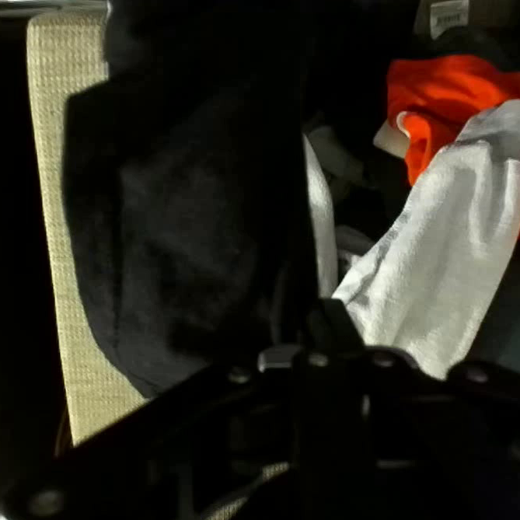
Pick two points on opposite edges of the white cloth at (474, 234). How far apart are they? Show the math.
Physical size: about 9.9 cm
Edges: (407, 202), (511, 253)
Size in the image = sqrt((511 - 407)^2 + (253 - 202)^2) = 116 px
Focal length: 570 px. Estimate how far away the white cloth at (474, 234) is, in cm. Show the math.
Distance from the camera = focal length * physical size / size in the image = 570 * 9.9 / 116 = 48.6 cm
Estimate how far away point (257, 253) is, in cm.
16.2
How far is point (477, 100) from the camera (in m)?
0.559
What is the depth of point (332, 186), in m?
0.693
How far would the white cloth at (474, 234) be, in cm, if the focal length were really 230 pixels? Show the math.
Distance from the camera = focal length * physical size / size in the image = 230 * 9.9 / 116 = 19.6 cm
